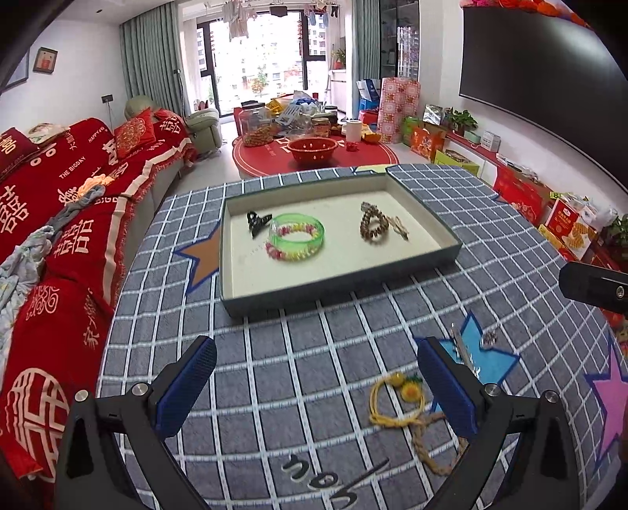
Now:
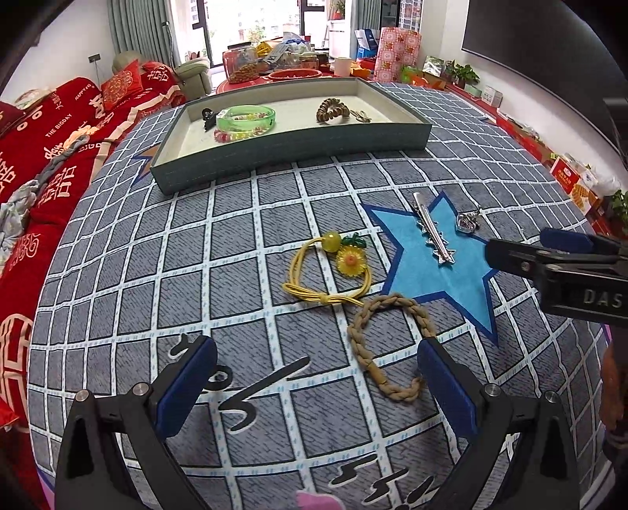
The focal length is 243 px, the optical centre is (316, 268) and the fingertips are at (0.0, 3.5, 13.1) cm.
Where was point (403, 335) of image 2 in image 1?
[444, 435]
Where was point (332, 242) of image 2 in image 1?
[398, 379]
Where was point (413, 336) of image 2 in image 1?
[451, 434]
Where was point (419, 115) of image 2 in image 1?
[451, 231]
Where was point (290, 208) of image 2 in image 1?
[360, 346]
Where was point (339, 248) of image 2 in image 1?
[403, 383]
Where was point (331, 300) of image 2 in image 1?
[401, 423]
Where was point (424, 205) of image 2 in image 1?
[458, 330]
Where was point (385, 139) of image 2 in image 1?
[425, 263]
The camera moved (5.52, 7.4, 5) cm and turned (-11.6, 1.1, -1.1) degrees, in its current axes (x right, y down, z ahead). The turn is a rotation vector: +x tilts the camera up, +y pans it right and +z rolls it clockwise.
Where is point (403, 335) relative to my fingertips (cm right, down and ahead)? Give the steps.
In image 1: (444, 435)
Lens distortion: too large to triangulate
Depth ~ 12.6 cm
Right of the camera ~ 4.8 cm
Down from the camera ~ 3.8 cm
Offset = (right, down, depth) - fingertips = (4.8, 3.8, 12.6) - (0.0, 3.5, 13.1) = (4.8, 0.3, -0.5) cm
Between the fingers? maybe
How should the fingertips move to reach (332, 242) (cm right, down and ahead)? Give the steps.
In image 1: (398, 379)
Lens distortion: too large to triangulate
Depth ~ 15.0 cm
Right of the camera = (x - centre x) * depth / focal length = (332 - 316) * 15.0 / 243 = 1.0 cm
Down from the camera = (y - centre y) * depth / focal length = (242 - 268) * 15.0 / 243 = -1.6 cm
Offset = (right, down, depth) - fingertips = (1.0, -1.6, 15.0) - (0.0, 3.5, 13.1) = (1.0, -5.1, 1.9) cm
Between the fingers? no
